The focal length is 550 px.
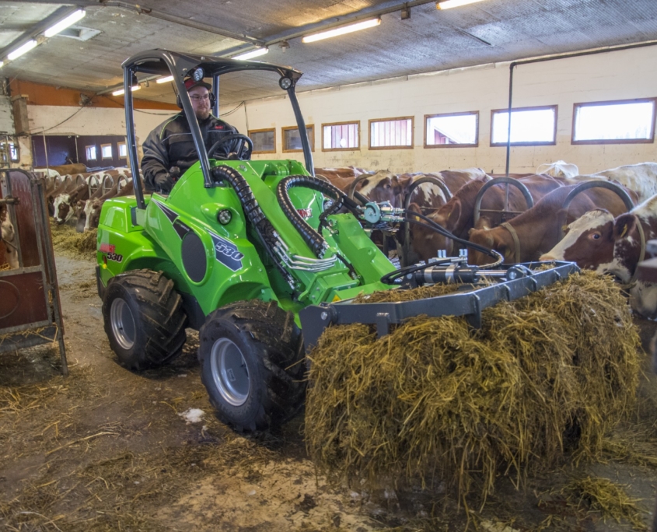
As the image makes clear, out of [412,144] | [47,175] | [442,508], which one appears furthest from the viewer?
[47,175]

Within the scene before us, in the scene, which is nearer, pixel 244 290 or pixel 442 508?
pixel 442 508

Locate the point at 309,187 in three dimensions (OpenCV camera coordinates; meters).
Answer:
(-0.14, -0.54, 3.79)

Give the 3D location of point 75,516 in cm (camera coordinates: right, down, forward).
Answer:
(-117, 115, 251)

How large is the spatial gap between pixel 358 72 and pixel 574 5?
7.09m

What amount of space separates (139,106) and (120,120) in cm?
137

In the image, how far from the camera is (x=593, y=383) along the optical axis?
247 centimetres

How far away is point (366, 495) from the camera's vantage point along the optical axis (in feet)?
8.48

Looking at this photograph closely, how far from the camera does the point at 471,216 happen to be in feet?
23.6

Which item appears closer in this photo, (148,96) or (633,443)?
(633,443)

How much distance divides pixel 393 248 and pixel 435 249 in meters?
1.14

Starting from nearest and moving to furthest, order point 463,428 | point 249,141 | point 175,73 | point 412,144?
point 463,428, point 175,73, point 249,141, point 412,144

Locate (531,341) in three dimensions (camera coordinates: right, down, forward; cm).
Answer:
(82, 31, 220)

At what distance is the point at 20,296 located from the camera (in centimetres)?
407

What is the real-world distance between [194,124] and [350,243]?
1.29 metres

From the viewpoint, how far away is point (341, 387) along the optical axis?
219 centimetres

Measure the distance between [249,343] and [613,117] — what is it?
36.8 ft

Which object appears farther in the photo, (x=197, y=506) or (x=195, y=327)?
(x=195, y=327)

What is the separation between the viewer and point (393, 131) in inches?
631

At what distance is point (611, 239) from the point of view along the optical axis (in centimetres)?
492

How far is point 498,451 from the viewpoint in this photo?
6.96ft

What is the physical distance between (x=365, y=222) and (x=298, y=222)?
76cm

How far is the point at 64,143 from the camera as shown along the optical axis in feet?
80.8
